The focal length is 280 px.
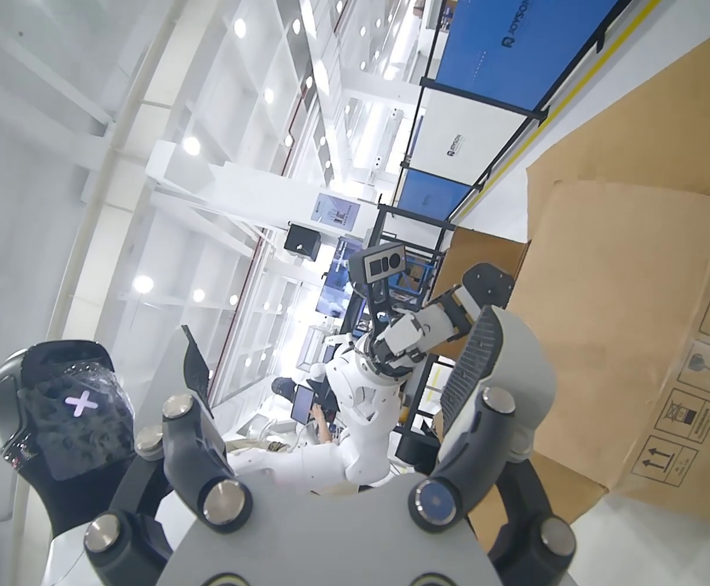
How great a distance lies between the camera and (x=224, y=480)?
0.060 metres

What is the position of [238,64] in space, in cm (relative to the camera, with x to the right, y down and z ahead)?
(-164.7, -319.0, 386.8)

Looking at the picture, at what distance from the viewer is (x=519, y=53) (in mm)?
2158

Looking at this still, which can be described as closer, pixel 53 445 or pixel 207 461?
pixel 207 461

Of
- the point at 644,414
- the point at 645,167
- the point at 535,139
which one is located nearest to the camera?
the point at 644,414

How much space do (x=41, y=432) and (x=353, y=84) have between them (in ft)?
22.089

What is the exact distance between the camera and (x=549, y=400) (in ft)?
0.254

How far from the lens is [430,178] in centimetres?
427.4

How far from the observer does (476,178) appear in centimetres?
387.2

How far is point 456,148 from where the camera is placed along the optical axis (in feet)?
11.377

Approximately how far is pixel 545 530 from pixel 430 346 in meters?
0.234

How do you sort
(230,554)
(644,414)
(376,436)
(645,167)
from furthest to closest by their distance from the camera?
(376,436) > (645,167) > (644,414) > (230,554)

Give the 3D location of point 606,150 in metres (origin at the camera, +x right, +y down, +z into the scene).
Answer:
(0.269, -0.151, 0.298)

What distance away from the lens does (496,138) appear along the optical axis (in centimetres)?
308.7

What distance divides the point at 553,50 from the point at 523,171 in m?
0.963

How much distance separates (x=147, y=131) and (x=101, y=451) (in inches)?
143.46

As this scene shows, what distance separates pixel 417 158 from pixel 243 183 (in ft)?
7.983

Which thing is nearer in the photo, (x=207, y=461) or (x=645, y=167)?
(x=207, y=461)

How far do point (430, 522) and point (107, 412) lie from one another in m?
0.545

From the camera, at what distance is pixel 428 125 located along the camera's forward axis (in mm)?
3249

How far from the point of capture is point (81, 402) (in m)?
0.389

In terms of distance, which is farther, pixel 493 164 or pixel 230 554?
pixel 493 164

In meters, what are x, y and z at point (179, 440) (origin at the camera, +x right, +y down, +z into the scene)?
(-0.043, 0.037, 0.066)
